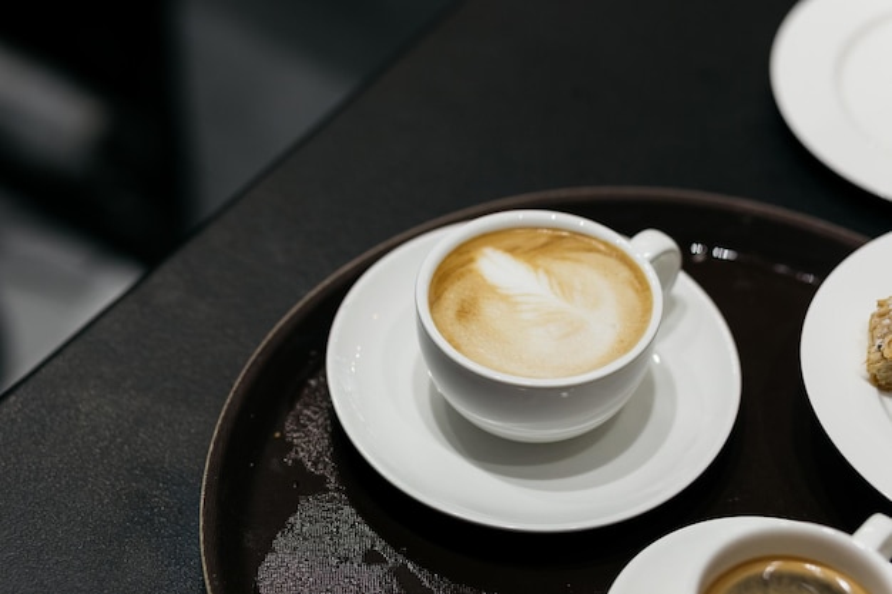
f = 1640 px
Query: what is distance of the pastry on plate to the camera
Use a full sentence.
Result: Along the camera's viewing axis, the pastry on plate is 61.4 centimeters out.
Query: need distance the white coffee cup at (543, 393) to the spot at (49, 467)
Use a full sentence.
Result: The Euclidean distance from the white coffee cup at (543, 393) to the spot at (49, 467) measures 19.6 centimeters.
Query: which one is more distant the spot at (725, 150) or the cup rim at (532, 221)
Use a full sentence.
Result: Depth comparison of the spot at (725, 150) and the cup rim at (532, 221): the farther is the spot at (725, 150).
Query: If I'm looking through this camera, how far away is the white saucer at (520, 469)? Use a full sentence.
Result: In this image, the depth of the white saucer at (520, 469) is roughly 61.4 centimeters.
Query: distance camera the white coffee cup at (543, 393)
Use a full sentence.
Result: The estimated depth of the white coffee cup at (543, 393) from the camera is 58.6 centimeters.
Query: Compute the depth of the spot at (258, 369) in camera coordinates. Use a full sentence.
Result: The camera sees the spot at (258, 369) at a depth of 64.1 centimeters.
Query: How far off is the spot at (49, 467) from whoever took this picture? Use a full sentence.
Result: From the viewpoint of this photo, the spot at (49, 467) is 63.2 centimeters away.
